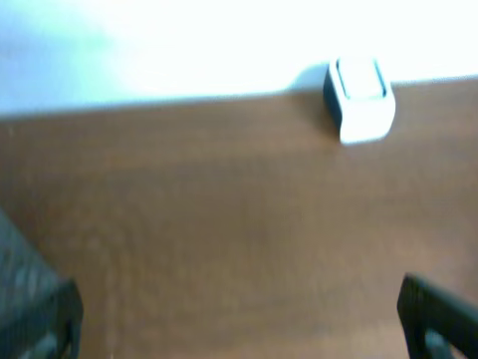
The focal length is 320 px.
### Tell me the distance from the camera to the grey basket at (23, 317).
7cm.

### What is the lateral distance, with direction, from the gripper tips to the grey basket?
5cm left.

